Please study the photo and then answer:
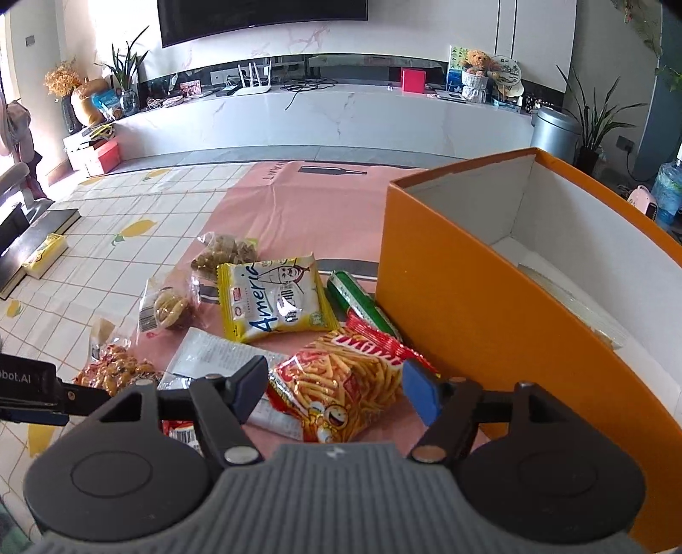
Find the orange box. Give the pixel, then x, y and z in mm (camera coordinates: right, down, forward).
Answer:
(503, 324), at (82, 18, 142)

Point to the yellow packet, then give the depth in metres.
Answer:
[273,298], 0.244 metres

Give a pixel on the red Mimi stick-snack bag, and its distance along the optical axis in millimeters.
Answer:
(345, 384), 160 millimeters

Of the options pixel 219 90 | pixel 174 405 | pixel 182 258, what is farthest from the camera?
pixel 219 90

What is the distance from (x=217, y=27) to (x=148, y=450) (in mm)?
1999

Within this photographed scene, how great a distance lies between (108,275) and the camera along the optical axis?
30.1 centimetres

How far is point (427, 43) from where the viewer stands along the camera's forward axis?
128.7cm

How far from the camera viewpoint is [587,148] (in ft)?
4.275

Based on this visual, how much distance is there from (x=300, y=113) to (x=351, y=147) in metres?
0.322

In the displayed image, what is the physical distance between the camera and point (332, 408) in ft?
0.502

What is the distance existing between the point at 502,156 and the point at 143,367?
1.122 feet

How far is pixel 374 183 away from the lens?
417mm

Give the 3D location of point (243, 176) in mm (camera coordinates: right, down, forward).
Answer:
(-139, -167, 445)

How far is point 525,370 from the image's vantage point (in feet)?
0.453

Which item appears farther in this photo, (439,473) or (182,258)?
(182,258)

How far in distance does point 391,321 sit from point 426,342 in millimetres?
39

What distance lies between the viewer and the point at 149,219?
1.236 feet

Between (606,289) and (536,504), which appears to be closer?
(536,504)

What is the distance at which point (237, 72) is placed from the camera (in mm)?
1515

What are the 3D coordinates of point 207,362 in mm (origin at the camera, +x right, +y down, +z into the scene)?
(-92, 53, 210)
